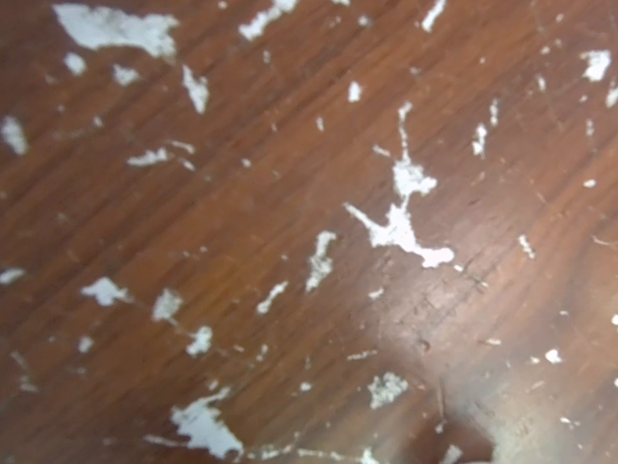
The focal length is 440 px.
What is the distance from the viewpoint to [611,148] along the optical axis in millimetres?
103

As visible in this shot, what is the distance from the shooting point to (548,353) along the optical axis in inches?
4.23

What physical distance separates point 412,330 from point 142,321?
56mm

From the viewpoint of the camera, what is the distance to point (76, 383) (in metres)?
0.091

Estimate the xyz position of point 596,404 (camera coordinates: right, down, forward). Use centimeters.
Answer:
(8.7, 4.9, 11.3)

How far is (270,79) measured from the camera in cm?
9.0

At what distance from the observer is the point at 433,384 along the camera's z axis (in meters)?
0.102

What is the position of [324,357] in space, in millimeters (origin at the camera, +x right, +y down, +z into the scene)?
(4, 27, 97)

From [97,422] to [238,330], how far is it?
0.030 meters

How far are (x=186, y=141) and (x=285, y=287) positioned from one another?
31mm

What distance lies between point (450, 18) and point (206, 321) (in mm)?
77

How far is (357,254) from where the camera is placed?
0.316ft

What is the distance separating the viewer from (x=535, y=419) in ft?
0.359

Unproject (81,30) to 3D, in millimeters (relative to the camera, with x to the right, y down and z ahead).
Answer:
(-35, -30, 86)

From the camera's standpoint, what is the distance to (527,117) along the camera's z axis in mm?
98

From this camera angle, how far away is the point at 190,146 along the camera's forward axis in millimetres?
90

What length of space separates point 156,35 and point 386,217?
51 millimetres

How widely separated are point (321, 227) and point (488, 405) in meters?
0.063
